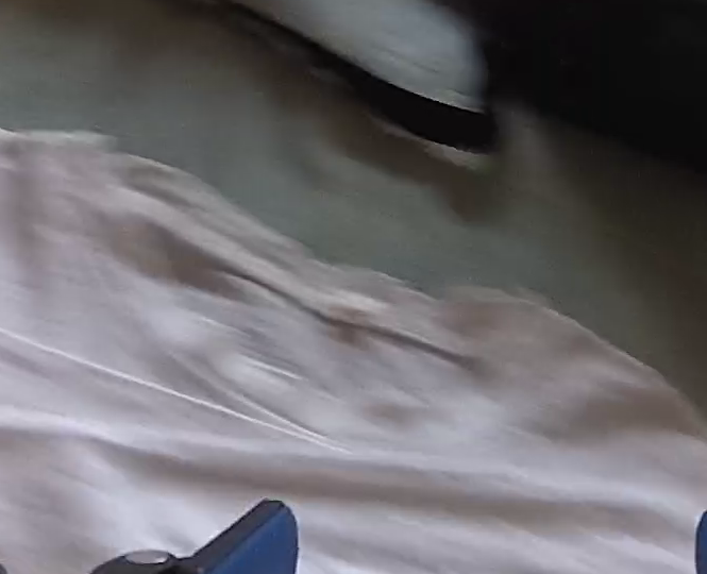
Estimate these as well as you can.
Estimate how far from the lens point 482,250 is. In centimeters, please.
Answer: It's 32.6 cm away.
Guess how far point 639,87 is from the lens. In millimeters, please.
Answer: Its depth is about 410 mm.
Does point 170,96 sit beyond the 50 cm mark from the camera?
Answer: No.
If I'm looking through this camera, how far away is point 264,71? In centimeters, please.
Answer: 33.3 cm.
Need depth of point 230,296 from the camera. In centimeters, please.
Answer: It's roughly 23.9 cm from the lens.
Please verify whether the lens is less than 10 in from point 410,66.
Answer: No.
